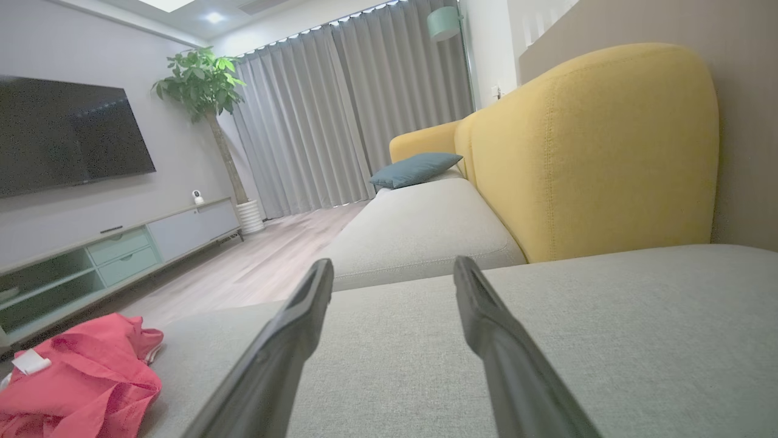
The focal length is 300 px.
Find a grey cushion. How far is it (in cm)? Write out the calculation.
Position in the image: (430, 222)
Endpoints: (331, 243), (497, 219)
Size in pixels = √((497 - 331)² + (243 - 219)²) = 168 px
Physical size ≈ 49.4 cm
Distance = focal length × physical size / size in pixels = 300 × 49.4 / 168 = 88.2 cm
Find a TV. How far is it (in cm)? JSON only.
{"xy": [71, 139], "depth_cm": 199.5}
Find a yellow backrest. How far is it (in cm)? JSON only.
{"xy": [592, 162], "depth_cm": 50.2}
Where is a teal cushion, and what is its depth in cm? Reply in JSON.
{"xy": [411, 171], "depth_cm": 174.9}
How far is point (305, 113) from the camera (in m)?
3.73
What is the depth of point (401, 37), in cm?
333.5
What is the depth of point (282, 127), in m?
3.82
